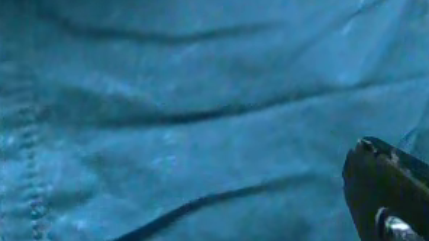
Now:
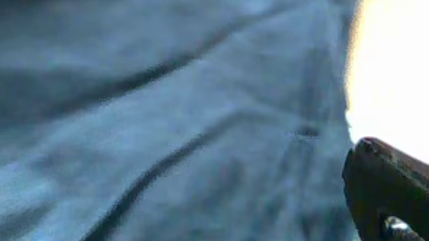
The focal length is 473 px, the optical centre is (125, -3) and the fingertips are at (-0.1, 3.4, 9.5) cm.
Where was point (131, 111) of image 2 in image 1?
[180, 142]
